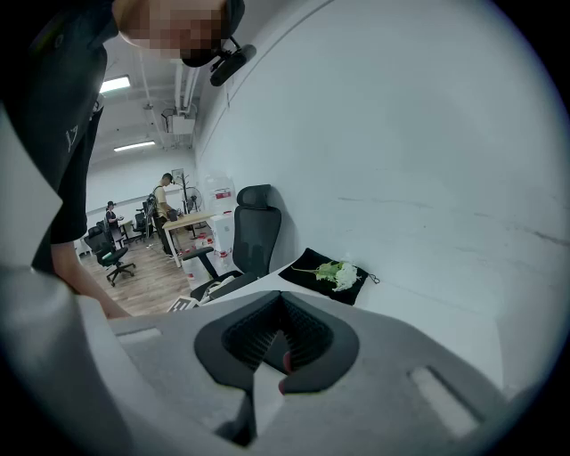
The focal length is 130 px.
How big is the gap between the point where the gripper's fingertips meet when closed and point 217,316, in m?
0.052

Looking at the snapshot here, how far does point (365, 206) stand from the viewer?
45.0cm

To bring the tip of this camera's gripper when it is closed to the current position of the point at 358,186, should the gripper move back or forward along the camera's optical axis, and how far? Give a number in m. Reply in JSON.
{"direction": "forward", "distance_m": 0.347}

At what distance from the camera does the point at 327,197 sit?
1.891ft

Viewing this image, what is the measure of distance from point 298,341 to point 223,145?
191.8cm

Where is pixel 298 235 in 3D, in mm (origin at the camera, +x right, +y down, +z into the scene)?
(101, 55, 785)

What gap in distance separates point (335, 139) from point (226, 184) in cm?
130.9

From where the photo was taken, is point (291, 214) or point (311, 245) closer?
point (311, 245)

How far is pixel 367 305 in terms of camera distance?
360 mm

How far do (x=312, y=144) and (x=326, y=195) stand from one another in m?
0.248

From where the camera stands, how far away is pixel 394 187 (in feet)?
1.166

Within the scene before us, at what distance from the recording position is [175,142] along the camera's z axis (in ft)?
10.255

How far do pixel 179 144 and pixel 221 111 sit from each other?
11.124ft

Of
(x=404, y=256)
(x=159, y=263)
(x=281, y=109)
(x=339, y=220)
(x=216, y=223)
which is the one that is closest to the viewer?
(x=404, y=256)

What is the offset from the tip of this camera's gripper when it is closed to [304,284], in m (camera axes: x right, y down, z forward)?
(0.093, 0.172, 0.384)

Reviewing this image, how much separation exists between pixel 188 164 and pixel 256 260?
4.574 meters

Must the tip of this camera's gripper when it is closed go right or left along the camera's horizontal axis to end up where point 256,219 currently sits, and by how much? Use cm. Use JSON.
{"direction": "left", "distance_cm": 17.5}

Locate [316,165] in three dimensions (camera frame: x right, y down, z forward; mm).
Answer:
(160, -279, 574)

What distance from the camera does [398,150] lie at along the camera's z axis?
0.310m

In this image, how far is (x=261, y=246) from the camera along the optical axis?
0.906 m

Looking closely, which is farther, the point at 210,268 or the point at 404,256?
the point at 210,268

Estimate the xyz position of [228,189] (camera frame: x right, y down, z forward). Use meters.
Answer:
(-0.616, -0.429, 1.471)

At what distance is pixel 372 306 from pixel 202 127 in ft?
11.997

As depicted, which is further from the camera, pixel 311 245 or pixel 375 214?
pixel 311 245

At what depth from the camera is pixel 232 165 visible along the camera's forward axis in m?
1.351

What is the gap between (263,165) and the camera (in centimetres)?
91.0

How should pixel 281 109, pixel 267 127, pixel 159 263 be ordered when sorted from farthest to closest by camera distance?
pixel 159 263 > pixel 267 127 > pixel 281 109
